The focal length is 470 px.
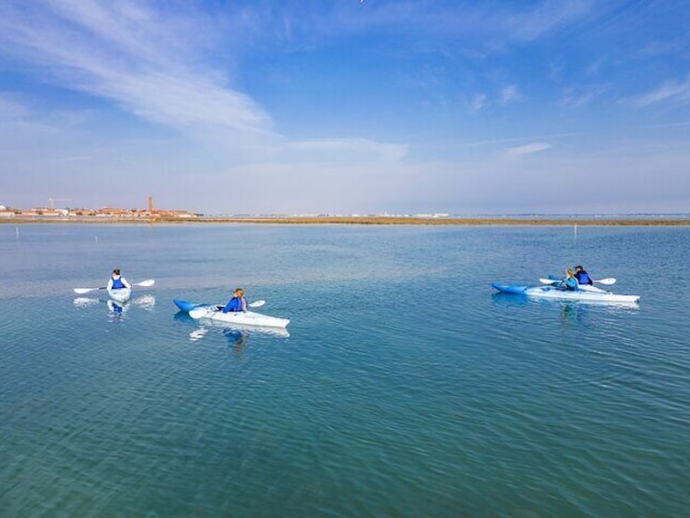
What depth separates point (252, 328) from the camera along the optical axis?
69.8ft

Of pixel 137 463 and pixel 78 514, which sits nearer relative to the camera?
pixel 78 514

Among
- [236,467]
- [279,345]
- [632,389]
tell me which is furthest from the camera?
[279,345]

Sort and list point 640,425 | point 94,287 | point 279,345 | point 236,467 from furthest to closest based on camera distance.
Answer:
point 94,287, point 279,345, point 640,425, point 236,467

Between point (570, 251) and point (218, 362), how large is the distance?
56001 mm

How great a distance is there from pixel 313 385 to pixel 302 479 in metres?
5.00

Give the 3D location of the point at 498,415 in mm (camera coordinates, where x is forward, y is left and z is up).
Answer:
(12304, -3966, -4081)

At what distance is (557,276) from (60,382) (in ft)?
118

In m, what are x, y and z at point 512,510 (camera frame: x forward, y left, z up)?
(8.56, -3.02, -4.54)

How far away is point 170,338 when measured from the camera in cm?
1973

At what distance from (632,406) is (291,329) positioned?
13155mm

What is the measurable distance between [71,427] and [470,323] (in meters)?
16.7

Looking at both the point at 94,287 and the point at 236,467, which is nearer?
the point at 236,467

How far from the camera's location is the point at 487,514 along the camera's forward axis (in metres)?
8.40

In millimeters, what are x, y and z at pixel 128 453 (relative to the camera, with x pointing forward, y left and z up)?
(10285, 4803, -4318)

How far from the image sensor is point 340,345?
61.7 feet

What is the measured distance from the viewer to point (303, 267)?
43.4 metres

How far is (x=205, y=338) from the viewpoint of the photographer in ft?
64.8

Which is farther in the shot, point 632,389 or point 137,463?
point 632,389

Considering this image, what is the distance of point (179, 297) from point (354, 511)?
912 inches

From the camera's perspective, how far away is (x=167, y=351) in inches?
705

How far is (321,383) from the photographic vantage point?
14.5m

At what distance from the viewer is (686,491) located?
30.0 feet
